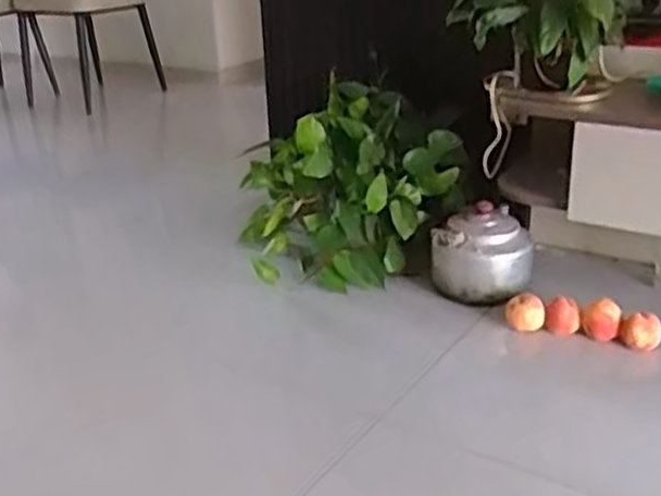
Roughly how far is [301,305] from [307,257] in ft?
0.56

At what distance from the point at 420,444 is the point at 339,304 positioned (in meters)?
0.48

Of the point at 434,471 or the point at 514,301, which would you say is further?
the point at 514,301

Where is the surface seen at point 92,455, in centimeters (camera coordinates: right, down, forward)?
(-44.5, 38.9, 152.5)

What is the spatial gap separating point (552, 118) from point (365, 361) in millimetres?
583

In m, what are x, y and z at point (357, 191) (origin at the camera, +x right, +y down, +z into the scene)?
(0.054, -0.114, 1.682)

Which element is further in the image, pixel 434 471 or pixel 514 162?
pixel 514 162

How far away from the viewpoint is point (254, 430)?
155.7 cm

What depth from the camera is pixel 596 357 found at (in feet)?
4.83

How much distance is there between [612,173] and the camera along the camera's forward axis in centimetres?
146.6

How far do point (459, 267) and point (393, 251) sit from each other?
0.17 meters

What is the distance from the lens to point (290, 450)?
1.54 m

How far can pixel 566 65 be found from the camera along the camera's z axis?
1.47m

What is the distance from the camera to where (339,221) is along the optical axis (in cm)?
175.1

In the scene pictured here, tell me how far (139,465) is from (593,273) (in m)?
1.02

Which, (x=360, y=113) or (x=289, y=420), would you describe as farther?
(x=360, y=113)

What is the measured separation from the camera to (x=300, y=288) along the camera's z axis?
169.4cm

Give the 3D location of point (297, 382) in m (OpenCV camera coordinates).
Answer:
(-0.064, 0.260, 1.593)

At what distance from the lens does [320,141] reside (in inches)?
68.65

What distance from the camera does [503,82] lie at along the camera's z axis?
5.386 ft

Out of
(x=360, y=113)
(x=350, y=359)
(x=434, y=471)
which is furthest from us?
(x=360, y=113)

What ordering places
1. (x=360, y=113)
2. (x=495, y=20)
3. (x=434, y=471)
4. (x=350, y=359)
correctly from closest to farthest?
(x=434, y=471), (x=495, y=20), (x=350, y=359), (x=360, y=113)

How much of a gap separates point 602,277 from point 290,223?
0.67m
